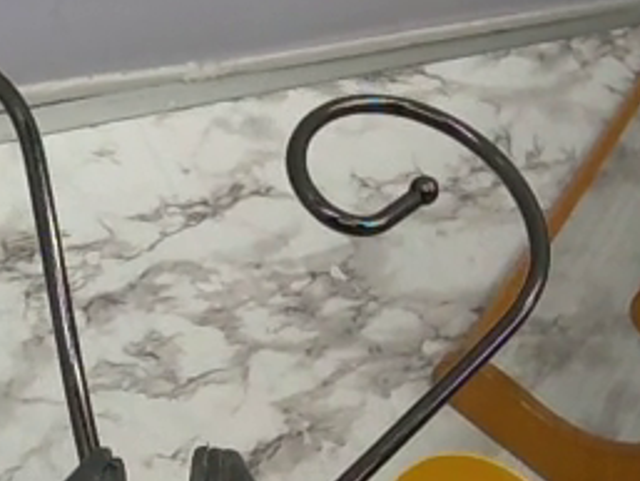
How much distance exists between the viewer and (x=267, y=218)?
2.050ft

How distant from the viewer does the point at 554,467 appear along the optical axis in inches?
22.82

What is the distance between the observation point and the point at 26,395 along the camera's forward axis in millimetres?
495

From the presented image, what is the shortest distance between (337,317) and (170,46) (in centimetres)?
21.6

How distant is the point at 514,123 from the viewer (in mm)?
766

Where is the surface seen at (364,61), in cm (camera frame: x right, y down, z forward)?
(3.1, -13.0, 74.6)

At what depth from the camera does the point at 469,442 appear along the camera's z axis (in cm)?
58.5

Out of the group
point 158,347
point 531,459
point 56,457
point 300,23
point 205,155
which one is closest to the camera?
point 56,457

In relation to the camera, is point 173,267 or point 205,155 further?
point 205,155

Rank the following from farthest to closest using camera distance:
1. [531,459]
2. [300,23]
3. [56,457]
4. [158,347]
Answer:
1. [300,23]
2. [531,459]
3. [158,347]
4. [56,457]

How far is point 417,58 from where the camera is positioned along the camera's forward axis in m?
0.769

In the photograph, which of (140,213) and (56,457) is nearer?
(56,457)

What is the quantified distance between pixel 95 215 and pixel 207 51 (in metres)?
0.167

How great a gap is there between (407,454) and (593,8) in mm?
488

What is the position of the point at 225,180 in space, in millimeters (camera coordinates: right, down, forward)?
(-61, -37, 628)

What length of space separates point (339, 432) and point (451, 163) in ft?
0.799

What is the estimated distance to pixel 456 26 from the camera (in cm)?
80.4

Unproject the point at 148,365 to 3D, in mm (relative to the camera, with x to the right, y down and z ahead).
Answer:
(-95, 69, 532)

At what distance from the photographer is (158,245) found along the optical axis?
1.904ft

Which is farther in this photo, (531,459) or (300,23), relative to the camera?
(300,23)

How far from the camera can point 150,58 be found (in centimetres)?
66.1

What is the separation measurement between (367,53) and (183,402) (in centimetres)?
33.6

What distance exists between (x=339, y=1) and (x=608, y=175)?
242 millimetres
